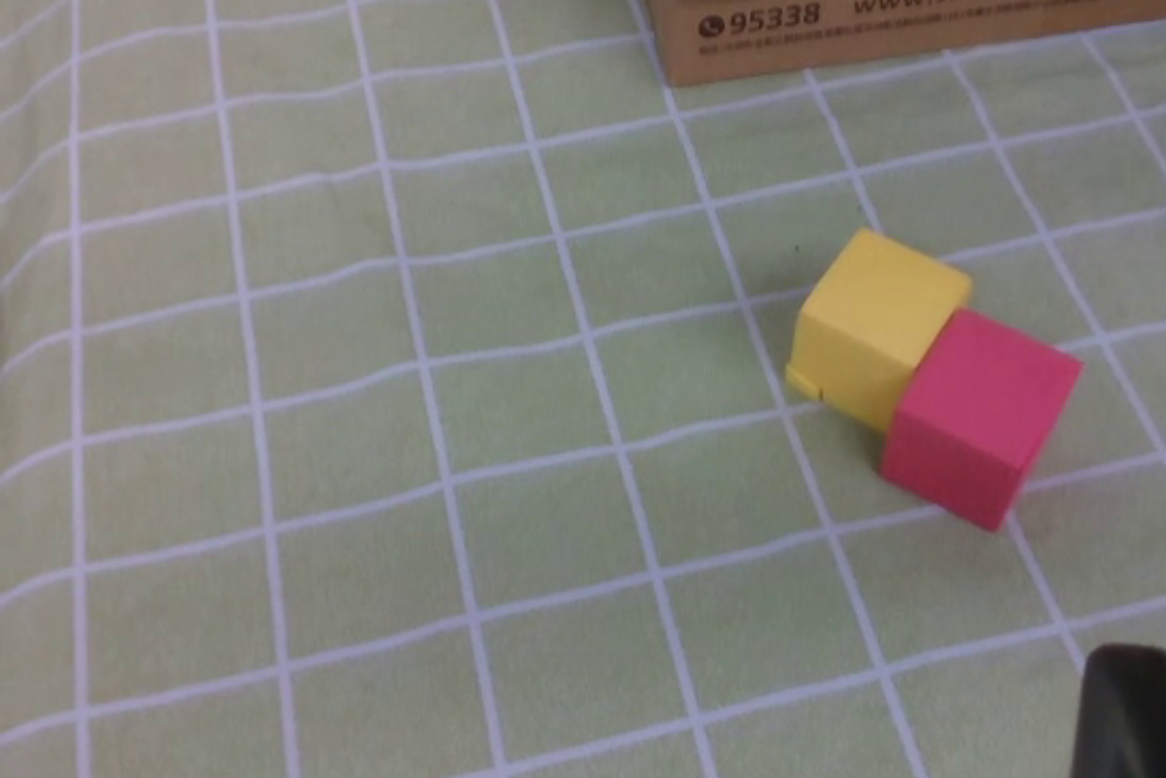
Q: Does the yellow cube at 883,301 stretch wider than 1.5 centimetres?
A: yes
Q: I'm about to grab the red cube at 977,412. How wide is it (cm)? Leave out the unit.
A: 3.6
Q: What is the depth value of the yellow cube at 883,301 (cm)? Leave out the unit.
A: 34.6
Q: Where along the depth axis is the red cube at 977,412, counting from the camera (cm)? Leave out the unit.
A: 32.7
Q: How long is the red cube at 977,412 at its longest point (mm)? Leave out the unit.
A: 50
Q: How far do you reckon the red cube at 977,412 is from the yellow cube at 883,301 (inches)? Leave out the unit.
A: 1.6
